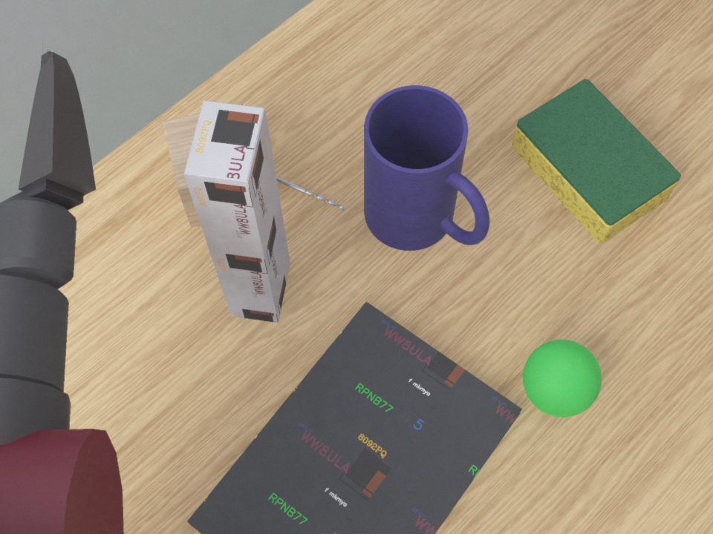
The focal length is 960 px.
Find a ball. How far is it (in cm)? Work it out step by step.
Position in the image: (562, 378)
Edges: (523, 378), (601, 378)
Apparent size = 601 - 523 = 78 px
Real size: about 5.1 cm
Distance = focal length * real size / apparent size = 960 * 5.1 / 78 = 62.8 cm
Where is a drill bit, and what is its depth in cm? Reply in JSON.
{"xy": [308, 192], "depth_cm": 74.5}
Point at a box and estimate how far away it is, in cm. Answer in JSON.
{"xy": [240, 208], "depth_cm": 54.5}
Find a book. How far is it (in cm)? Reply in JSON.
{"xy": [364, 442], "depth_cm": 65.3}
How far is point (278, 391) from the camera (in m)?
0.680
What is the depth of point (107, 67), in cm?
125.2
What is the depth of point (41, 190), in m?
0.469
